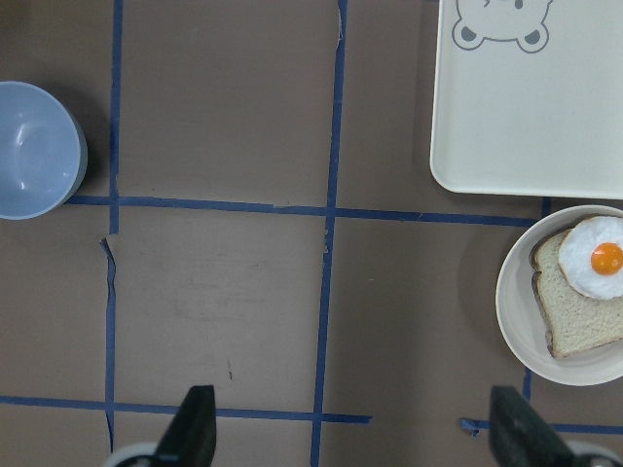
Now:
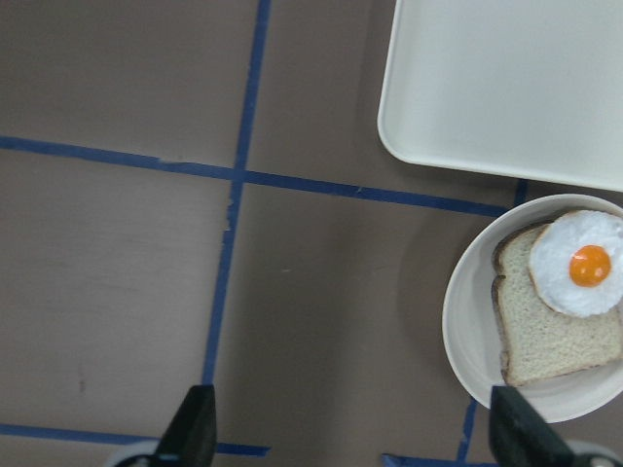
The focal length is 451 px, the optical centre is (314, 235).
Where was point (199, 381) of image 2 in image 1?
[314, 367]
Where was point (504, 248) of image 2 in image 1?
[538, 250]
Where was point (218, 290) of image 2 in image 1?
[322, 297]
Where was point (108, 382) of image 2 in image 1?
[247, 371]
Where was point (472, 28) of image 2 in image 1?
[495, 89]
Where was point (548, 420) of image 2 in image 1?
[590, 384]
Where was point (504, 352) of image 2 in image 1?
[548, 332]
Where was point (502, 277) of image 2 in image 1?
[539, 273]
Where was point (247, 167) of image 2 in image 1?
[336, 206]
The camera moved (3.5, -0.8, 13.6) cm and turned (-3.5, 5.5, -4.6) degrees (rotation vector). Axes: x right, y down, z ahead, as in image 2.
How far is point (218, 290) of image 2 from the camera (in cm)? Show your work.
Same point in image 1: (322, 297)
Lens distortion: small
Without the rotation = (322, 297) rotated by (3.5, -5.5, 4.6) degrees = (275, 268)
Parallax in x = 275 - 218 = 57 px
Pixels from centre = 275 - 314 = -39 px
Depth = (focal length × move right - pixels from centre × move ahead) / parallax = (451 × 3.5 - (-39) × 13.6) / 57 = (1578.5 - (-530.4)) / 57 = 2108.9 / 57 = 37.0 cm
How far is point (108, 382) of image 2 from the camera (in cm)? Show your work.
Same point in image 1: (247, 371)
Lens distortion: small
Without the rotation = (247, 371) rotated by (3.5, -5.5, 4.6) degrees = (194, 336)
Parallax in x = 194 - 108 = 86 px
Pixels from centre = 194 - 314 = -120 px
Depth = (focal length × move right - pixels from centre × move ahead) / parallax = (451 × 3.5 - (-120) × 13.6) / 86 = (1578.5 - (-1632)) / 86 = 3210.5 / 86 = 37.3 cm
